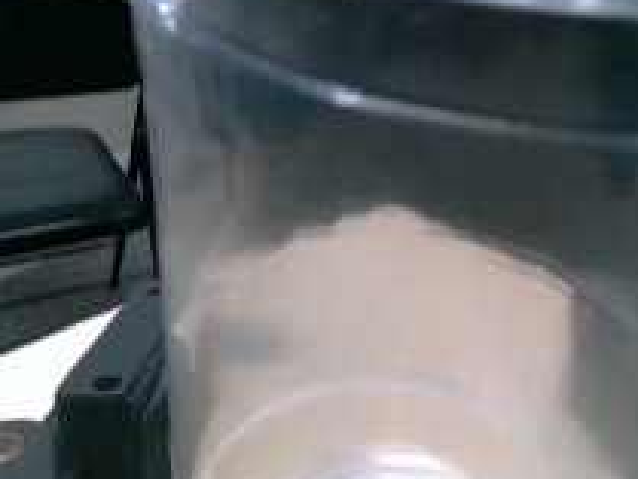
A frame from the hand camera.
- the spot at (44, 59) vs the spot at (25, 129), which is further away
- the spot at (25, 129)
- am i right that the spot at (56, 379) is further from camera than the spot at (22, 4)
True or false?
- false
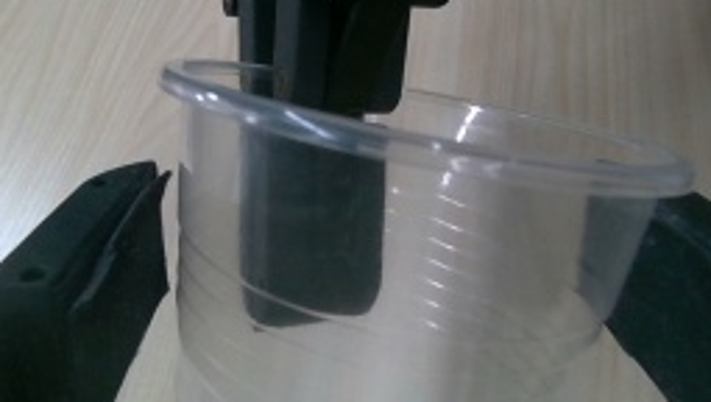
- the spot at (65, 367) vs the spot at (168, 48), which is further away
- the spot at (168, 48)
- am i right that the spot at (85, 333) is further from camera than the spot at (26, 146)
True or false?
- false
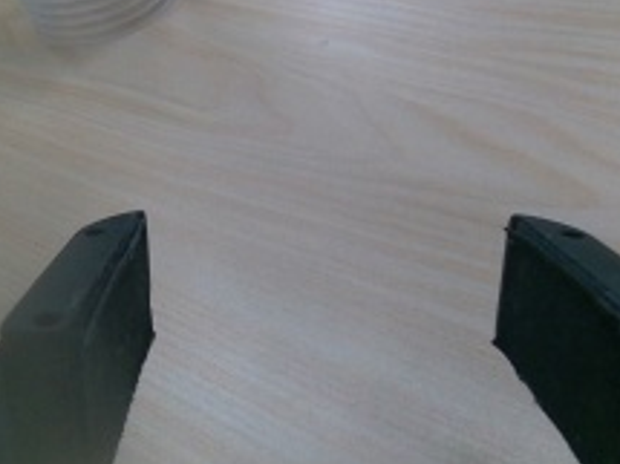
- the spot at (448, 1) vs the spot at (454, 275), which is further away
- the spot at (448, 1)
- am i right that the spot at (543, 47) is further from camera than the spot at (211, 275)
True or false?
- true
